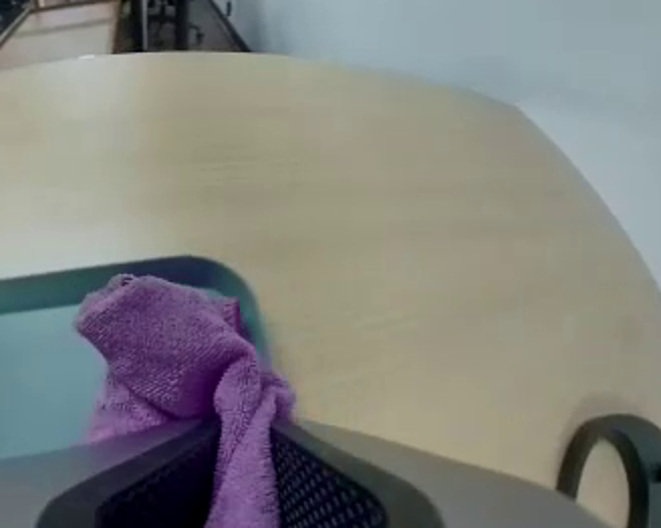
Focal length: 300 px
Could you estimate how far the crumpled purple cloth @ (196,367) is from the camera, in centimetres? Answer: 10.7 centimetres
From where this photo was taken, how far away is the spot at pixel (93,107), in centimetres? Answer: 20.3 centimetres
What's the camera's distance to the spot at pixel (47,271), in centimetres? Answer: 12.3 centimetres
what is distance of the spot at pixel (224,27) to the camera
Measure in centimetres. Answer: 204.0 centimetres
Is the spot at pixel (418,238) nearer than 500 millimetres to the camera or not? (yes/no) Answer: yes
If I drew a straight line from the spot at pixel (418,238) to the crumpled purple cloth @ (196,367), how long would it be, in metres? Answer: 0.181 metres
